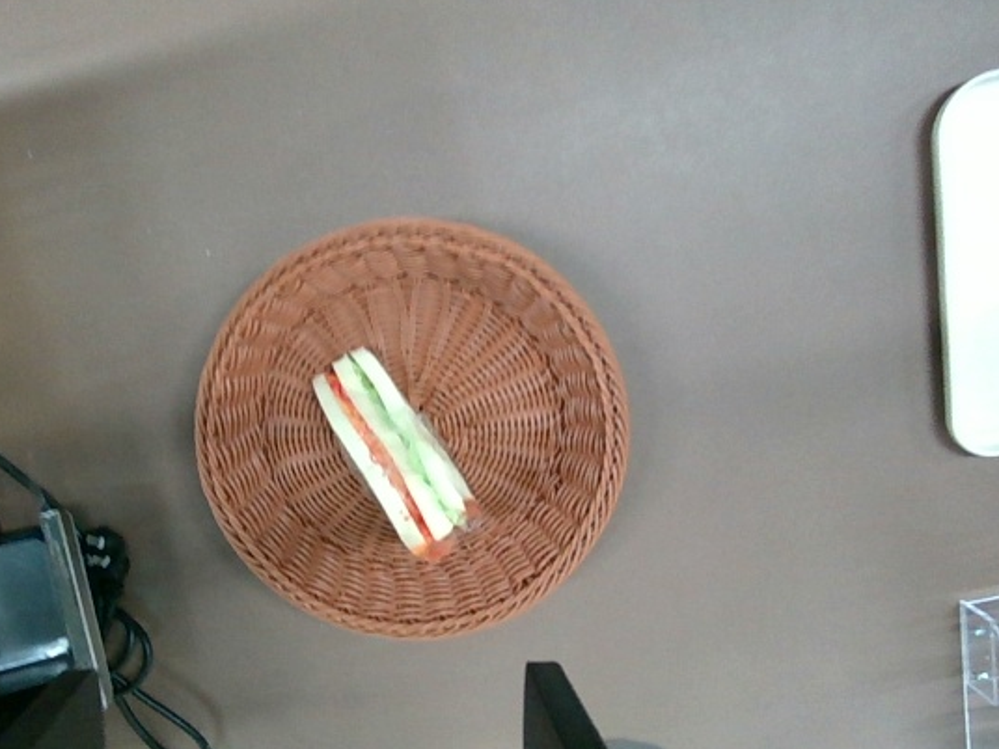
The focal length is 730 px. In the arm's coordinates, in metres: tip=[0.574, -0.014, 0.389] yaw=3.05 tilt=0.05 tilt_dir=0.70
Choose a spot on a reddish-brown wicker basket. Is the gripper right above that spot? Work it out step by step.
Reddish-brown wicker basket: at (479, 332)
Where the gripper would land: (407, 416)
Offset right in the image ≈ 0.050 m
Offset up in the image ≈ 0.050 m
Image right, in the arm's axes = (cos(yaw), sin(yaw)) = (cos(3.05), sin(3.05)) = (-0.996, 0.091)
Image up, in the arm's axes = (-sin(yaw), cos(yaw)) = (-0.091, -0.996)
Move = offset right × image right + offset up × image up = 0.050 × (-0.996, 0.091) + 0.050 × (-0.091, -0.996) = (-0.054, -0.045) m
Goal = tip + move = (0.574, -0.014) + (-0.054, -0.045) = (0.520, -0.059) m
Distance to move = √((-0.054)² + (-0.045)²) = 0.070 m
Lined up (within 0.02 m)? 0.070 ≥ 0.02, so no
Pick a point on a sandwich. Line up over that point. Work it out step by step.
Sandwich: at (418, 487)
Where the gripper would land: (407, 416)
Offset right in the image ≈ 0.007 m
Offset up in the image ≈ -0.037 m
Image right, in the arm's axes = (cos(yaw), sin(yaw)) = (cos(3.05), sin(3.05)) = (-0.996, 0.091)
Image up, in the arm's axes = (-sin(yaw), cos(yaw)) = (-0.091, -0.996)
Move = offset right × image right + offset up × image up = 0.007 × (-0.996, 0.091) + (-0.037) × (-0.091, -0.996) = (-0.004, 0.037) m
Goal = tip + move = (0.574, -0.014) + (-0.004, 0.037) = (0.570, 0.023) m
Distance to move = √((-0.004)² + 0.037²) = 0.037 m
Lined up before moving (within 0.02 m)? 0.037 ≥ 0.02, so no
